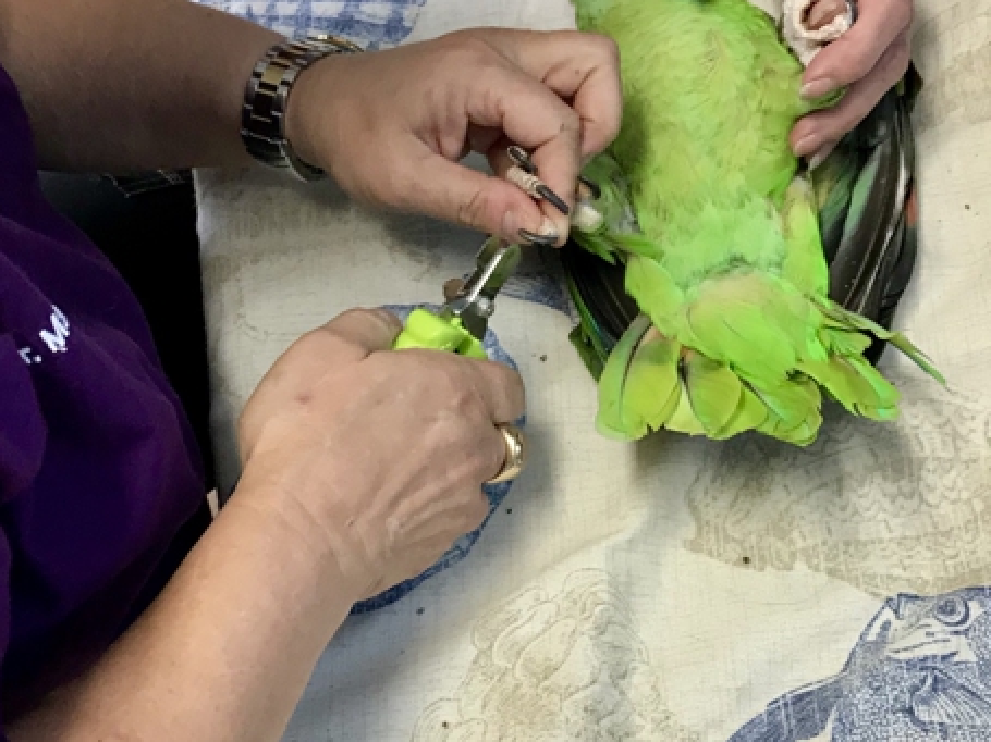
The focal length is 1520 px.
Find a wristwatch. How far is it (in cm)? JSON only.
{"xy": [277, 96], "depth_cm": 67.2}
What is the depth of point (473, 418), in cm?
57.9
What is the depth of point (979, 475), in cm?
60.6
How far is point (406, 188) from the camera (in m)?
0.63
